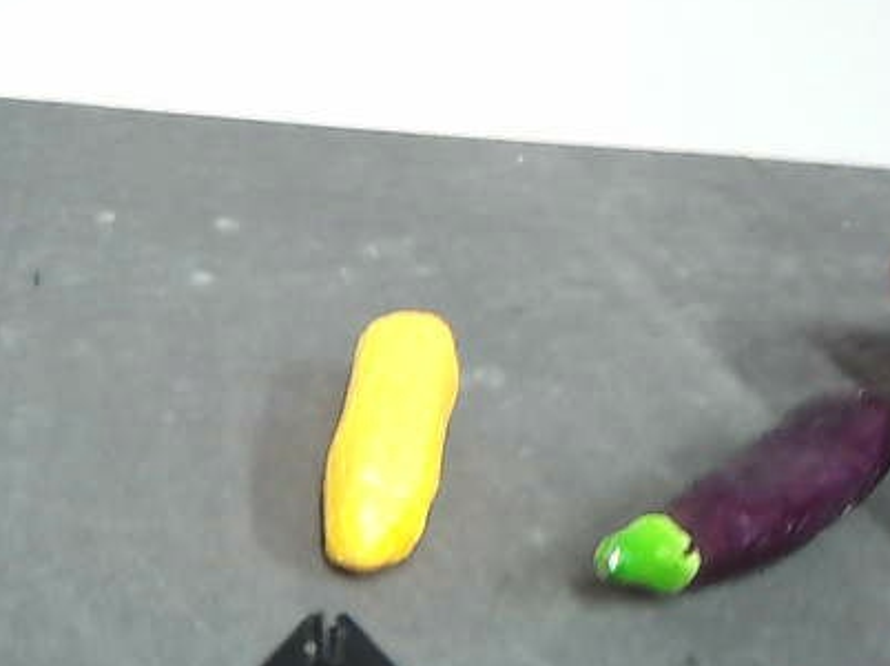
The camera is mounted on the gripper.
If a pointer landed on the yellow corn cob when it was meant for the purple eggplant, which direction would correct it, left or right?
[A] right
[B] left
A
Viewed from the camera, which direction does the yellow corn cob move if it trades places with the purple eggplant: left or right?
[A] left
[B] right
B
